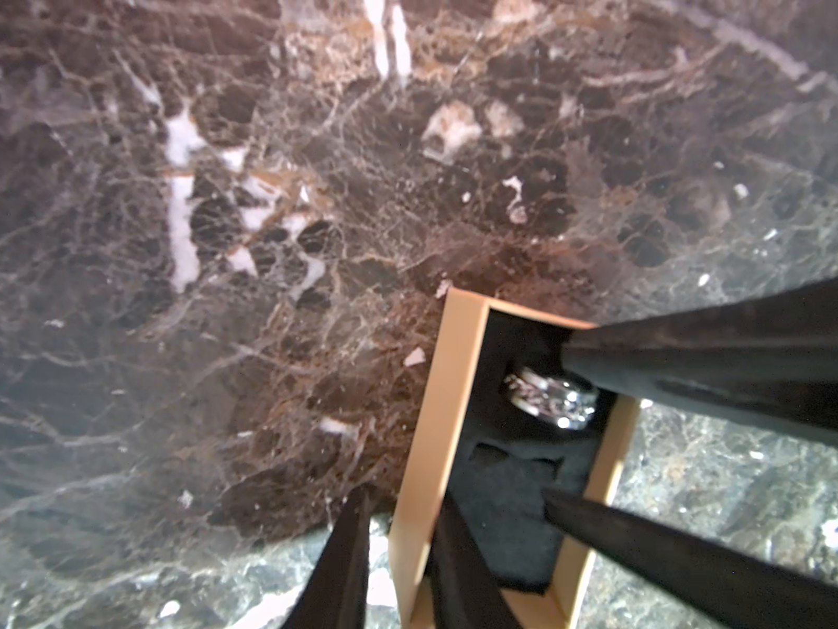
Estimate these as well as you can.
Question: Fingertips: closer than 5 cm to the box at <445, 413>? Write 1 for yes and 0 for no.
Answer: 1

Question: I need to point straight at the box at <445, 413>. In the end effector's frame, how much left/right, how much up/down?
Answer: right: 1.2 cm and up: 2.5 cm

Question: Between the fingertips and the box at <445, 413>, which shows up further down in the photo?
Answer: the fingertips

